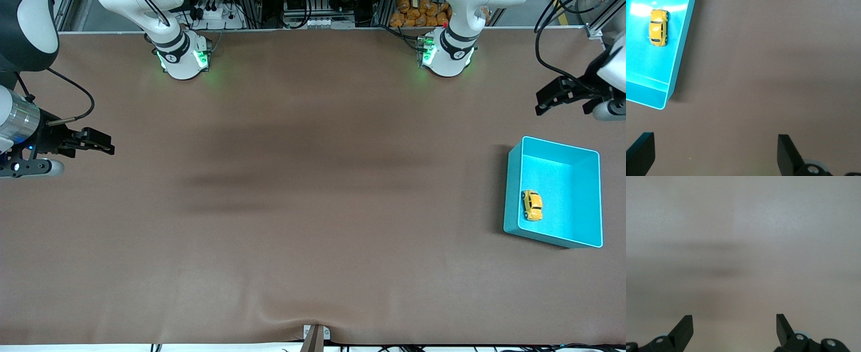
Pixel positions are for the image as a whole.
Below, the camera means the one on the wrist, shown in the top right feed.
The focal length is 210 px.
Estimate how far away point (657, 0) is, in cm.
60.0
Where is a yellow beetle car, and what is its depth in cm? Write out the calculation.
Location: (657, 28)
Edges: (657, 46), (659, 9)
Apparent size = √((659 - 657)² + (46 - 9)²) = 37 px
True size ≈ 10.3 cm
Depth = focal length × true size / apparent size = 210 × 10.3 / 37 = 58.5 cm
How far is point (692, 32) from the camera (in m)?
0.614
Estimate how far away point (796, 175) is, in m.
0.103
